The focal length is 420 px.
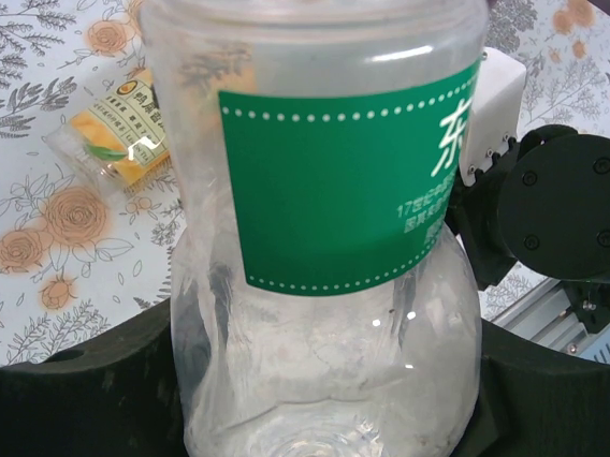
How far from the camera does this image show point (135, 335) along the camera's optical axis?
8.3 centimetres

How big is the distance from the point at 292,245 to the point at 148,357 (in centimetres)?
3.4

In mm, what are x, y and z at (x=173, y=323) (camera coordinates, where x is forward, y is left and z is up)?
(90, 28, -20)

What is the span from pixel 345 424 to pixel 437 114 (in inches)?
2.29

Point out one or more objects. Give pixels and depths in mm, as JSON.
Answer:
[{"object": "green-label bottle", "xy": [334, 203], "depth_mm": 66}]

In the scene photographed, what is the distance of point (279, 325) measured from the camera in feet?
0.260

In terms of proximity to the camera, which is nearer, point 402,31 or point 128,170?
point 402,31

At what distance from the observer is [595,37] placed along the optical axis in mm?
520

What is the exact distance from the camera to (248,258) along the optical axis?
7.6 cm

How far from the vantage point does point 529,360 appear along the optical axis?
0.070m

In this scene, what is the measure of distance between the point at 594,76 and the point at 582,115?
0.060m

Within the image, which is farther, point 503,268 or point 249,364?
point 503,268

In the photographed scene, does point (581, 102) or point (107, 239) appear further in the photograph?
point (581, 102)

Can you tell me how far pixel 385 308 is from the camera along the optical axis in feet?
0.263

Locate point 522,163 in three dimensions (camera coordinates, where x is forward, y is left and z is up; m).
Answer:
(0.179, -0.094, 0.028)

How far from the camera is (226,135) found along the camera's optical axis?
0.064 meters

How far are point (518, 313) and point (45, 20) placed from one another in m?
0.500

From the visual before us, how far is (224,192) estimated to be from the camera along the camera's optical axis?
7.0 centimetres
